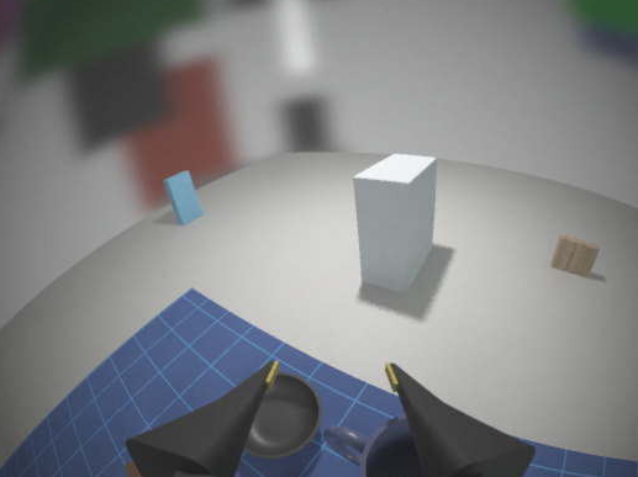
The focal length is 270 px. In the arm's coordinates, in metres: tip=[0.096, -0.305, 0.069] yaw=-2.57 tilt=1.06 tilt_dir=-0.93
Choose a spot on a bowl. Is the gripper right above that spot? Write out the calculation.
Bowl: pixel (285, 418)
Going straight down, the gripper lands at: (347, 433)
Gap right in the picture ≈ -0.059 m
Gap up in the picture ≈ 0.015 m
Picture right, in the arm's axes = (cos(yaw), sin(yaw)) = (cos(-2.57), sin(-2.57)) = (-0.841, -0.541)
Picture up, in the arm's axes = (-sin(yaw), cos(yaw)) = (0.541, -0.841)
Move = gap right * picture right + gap up * picture up = -0.059 * (-0.841, -0.541) + 0.015 * (0.541, -0.841) = (0.058, 0.019) m
Goal = tip + move = (0.096, -0.305) + (0.058, 0.019) = (0.154, -0.286) m
Distance to move = sqrt(0.058^2 + 0.019^2) = 0.061 m
Lined up (within 0.02 m)? 0.061 >= 0.02, so no
